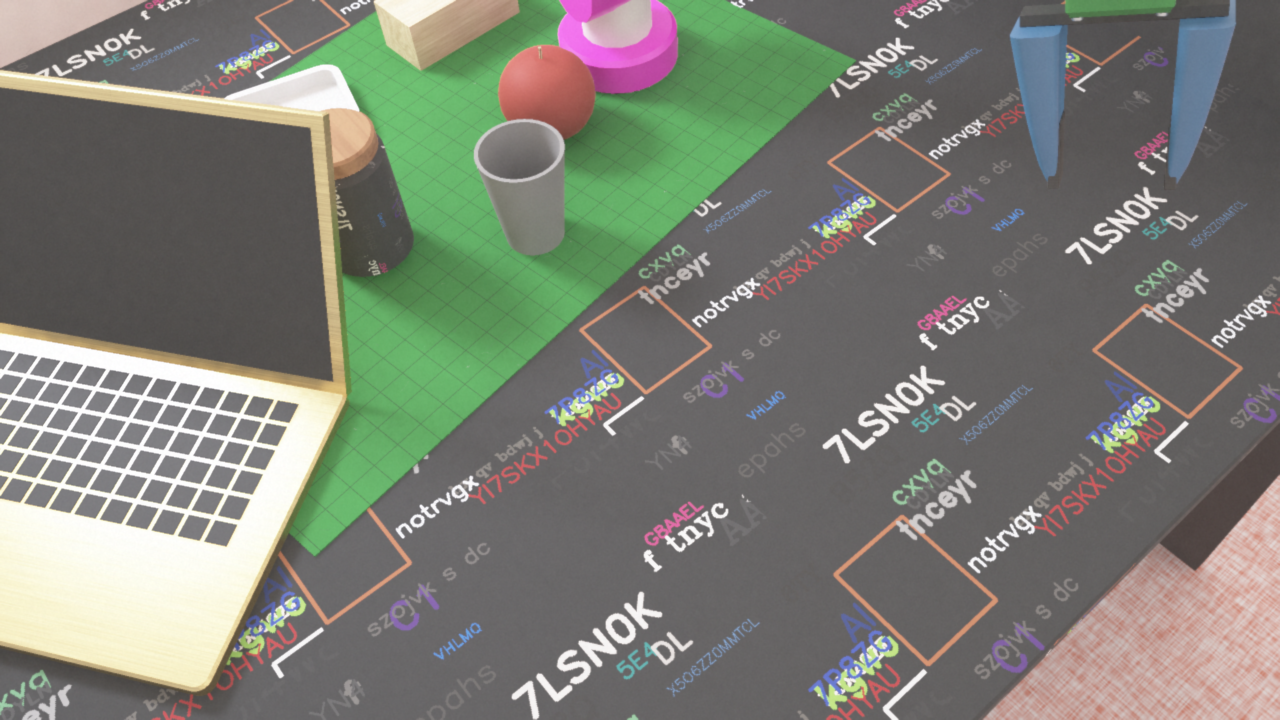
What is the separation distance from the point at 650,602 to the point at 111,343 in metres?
0.438

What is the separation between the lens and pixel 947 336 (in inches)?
29.78

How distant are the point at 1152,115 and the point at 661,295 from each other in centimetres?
44.4

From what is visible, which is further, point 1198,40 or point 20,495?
point 20,495

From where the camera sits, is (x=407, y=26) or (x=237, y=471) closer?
(x=237, y=471)

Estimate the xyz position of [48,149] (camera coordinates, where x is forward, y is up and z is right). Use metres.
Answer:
(0.705, 0.140, -0.393)

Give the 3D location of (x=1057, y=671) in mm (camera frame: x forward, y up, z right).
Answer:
(1219, -358, 480)

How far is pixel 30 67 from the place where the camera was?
0.999m

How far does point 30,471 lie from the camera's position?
0.715 metres

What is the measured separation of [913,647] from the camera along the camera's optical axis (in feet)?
2.051

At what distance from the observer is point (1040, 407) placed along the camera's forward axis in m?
0.717

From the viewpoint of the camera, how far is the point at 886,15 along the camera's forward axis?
973mm

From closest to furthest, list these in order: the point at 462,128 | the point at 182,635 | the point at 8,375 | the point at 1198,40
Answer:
the point at 1198,40, the point at 182,635, the point at 8,375, the point at 462,128

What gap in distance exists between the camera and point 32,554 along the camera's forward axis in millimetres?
679

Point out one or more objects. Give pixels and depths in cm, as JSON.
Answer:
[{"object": "cup", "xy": [530, 198], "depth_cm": 76.2}]

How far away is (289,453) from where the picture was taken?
0.713 metres

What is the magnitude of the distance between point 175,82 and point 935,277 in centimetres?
70.0

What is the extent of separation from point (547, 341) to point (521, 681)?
0.250 meters
